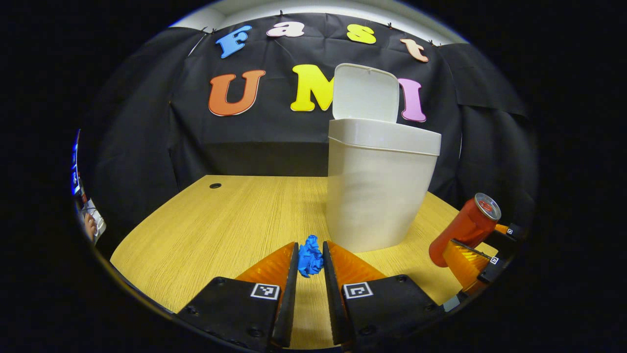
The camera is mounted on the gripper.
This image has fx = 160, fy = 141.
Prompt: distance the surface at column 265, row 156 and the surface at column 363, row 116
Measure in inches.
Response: Around 18.8 in.

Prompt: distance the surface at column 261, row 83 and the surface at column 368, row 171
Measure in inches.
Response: Around 26.7 in.

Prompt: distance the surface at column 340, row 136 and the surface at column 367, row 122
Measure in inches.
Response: Around 2.2 in.

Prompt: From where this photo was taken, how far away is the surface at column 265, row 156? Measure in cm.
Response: Around 67.6 cm.

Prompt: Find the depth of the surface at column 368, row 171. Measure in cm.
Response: Around 20.7 cm.

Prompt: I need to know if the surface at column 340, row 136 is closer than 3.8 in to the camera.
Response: No.

